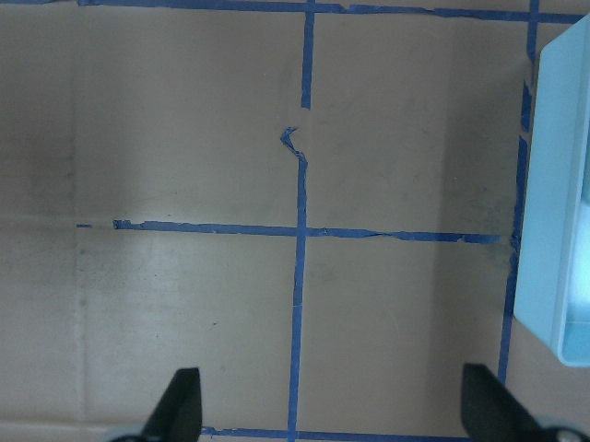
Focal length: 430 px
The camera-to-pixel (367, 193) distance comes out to 18.5 in.
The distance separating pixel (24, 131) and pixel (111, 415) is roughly 13.4 in.
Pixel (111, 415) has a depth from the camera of 19.7 in.
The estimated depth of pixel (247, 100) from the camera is 18.1 in.
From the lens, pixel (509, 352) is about 19.2 in away.
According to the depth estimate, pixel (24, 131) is 18.3 in from the camera.
